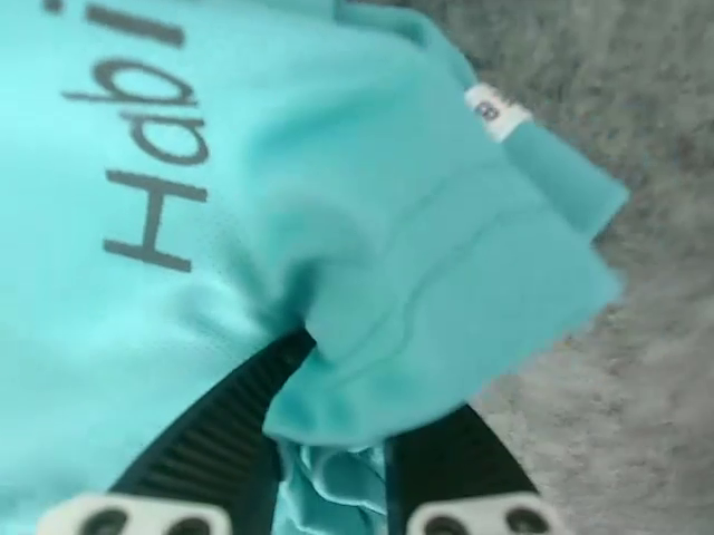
* **farther of the spot at pixel x=618, y=55 and the spot at pixel x=567, y=434:** The spot at pixel x=567, y=434
* **depth to the spot at pixel x=636, y=396:** 13.1 centimeters
* **viewer distance to the spot at pixel x=521, y=377:** 12.7 centimeters
* **lens-to-spot at pixel x=536, y=359 distance:** 12.4 centimeters
* **the spot at pixel x=521, y=485 depth from viewpoint:** 8.3 centimeters
